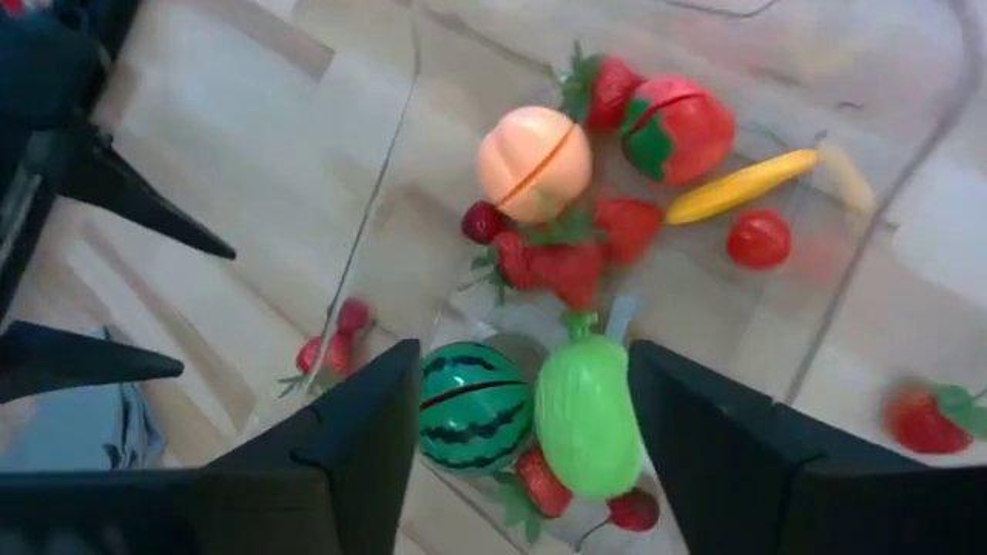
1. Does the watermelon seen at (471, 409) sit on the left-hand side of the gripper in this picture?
yes
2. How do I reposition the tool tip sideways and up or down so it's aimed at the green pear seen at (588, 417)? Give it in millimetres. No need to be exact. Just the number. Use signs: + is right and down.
30, 75
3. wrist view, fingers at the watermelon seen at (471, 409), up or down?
down
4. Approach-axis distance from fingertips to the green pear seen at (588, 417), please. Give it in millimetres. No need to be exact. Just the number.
83
